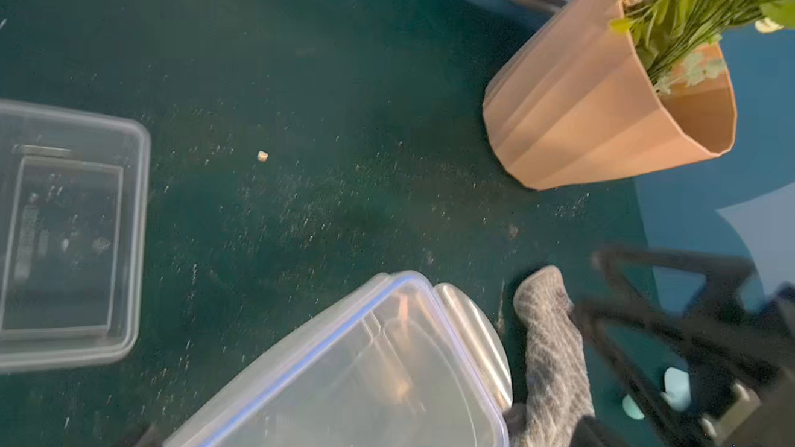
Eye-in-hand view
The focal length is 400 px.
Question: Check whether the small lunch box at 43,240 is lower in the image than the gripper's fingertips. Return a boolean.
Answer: false

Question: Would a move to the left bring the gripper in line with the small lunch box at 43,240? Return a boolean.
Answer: true

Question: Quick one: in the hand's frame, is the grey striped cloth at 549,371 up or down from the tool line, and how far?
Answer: down 0.225 m

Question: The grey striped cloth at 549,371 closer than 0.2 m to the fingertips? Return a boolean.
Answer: false

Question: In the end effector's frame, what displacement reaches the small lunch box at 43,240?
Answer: left 0.202 m, down 0.050 m, forward 0.152 m

